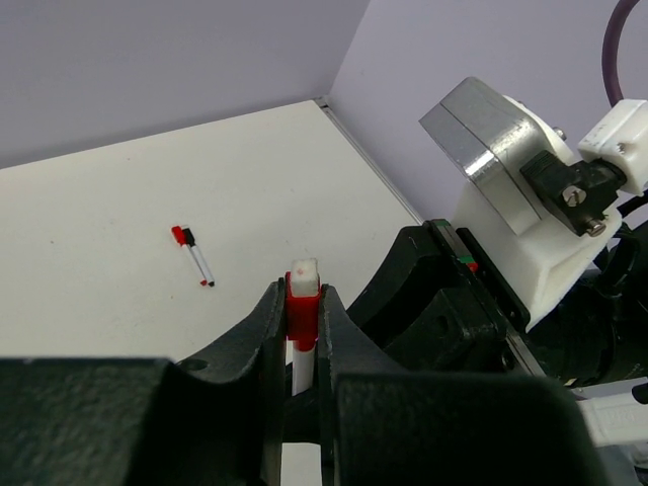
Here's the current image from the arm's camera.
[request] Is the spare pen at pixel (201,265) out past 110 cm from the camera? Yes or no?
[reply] No.
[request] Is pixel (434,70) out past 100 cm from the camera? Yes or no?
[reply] No.
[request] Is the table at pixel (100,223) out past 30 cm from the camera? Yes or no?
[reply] Yes.
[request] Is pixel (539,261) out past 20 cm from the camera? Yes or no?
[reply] No.
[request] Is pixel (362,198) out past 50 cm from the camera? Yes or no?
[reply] Yes.
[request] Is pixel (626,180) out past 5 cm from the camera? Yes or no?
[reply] Yes.
